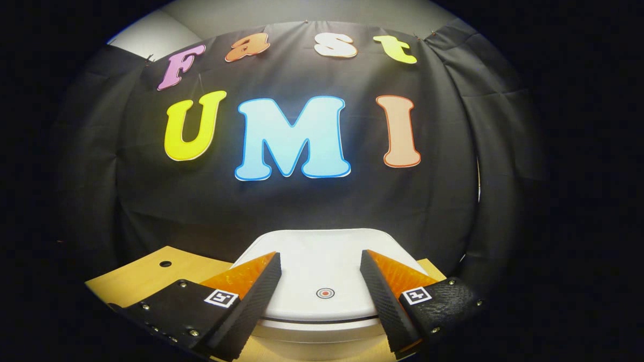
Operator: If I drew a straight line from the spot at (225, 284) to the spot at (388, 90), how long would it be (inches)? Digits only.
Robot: 28.3
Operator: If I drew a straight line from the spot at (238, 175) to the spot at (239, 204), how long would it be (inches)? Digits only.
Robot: 4.1
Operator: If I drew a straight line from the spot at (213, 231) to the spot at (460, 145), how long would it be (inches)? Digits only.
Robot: 41.4
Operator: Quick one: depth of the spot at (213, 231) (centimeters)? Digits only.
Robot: 51.1
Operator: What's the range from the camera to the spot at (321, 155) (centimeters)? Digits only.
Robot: 50.9
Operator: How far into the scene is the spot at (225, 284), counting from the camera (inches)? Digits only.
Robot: 3.2
